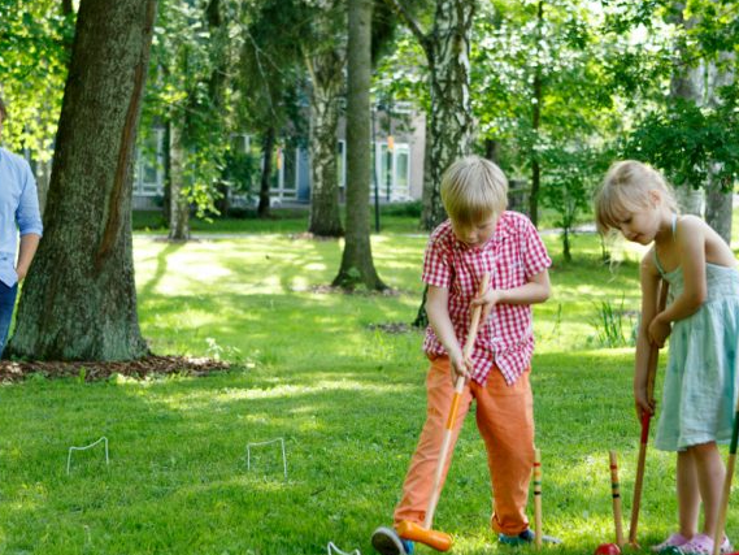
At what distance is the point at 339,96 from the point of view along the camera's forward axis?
34938mm

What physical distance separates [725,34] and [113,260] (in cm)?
665

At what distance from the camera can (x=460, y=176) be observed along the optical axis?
5064 mm

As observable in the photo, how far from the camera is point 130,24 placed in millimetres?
11672

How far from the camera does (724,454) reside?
7.65m

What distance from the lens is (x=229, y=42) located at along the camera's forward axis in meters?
22.7

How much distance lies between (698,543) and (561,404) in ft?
14.6

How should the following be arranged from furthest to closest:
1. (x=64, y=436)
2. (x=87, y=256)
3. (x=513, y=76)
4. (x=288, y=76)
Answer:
(x=513, y=76) > (x=288, y=76) > (x=87, y=256) > (x=64, y=436)

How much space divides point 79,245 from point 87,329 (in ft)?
2.69

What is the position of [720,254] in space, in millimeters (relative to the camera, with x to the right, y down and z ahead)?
(1421, -95, 4991)

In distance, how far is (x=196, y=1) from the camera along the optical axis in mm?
28026

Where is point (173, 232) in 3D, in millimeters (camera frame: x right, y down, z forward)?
(-5222, -1210, 32597)

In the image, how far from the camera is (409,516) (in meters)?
5.08

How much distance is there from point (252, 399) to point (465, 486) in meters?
3.91

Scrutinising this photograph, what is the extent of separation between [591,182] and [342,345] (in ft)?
50.1

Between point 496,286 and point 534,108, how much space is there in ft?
83.0

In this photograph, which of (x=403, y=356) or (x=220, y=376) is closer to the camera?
(x=220, y=376)

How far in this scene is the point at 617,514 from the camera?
16.6 feet

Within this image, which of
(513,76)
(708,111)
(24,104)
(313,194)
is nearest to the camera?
(708,111)

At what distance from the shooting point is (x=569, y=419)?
8.81m

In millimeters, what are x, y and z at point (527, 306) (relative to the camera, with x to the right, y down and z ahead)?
(674, 122, 5227)

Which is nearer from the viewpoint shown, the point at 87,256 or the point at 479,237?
the point at 479,237

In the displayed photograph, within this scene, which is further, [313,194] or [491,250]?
[313,194]
